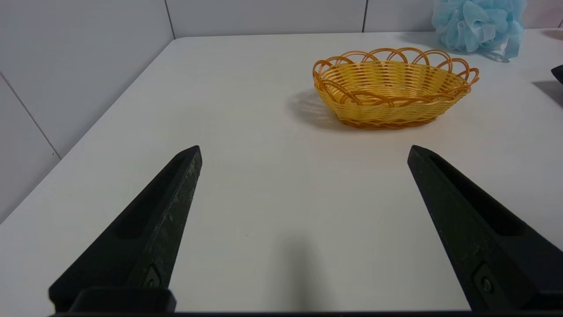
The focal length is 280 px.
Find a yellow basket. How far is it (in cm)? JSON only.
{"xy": [401, 101], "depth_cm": 28.9}
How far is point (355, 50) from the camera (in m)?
0.518
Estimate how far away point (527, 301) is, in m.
0.063
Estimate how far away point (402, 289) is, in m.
0.190
